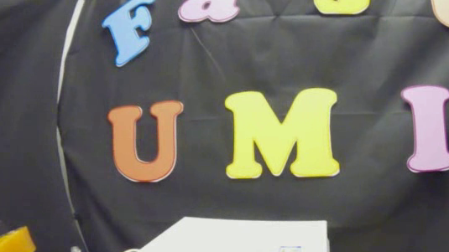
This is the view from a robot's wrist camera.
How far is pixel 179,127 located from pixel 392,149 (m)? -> 0.682 m
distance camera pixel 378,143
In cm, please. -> 70.6 cm
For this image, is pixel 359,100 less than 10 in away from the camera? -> no
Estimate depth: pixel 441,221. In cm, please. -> 60.2 cm
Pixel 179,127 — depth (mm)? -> 874 mm
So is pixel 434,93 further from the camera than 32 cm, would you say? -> yes
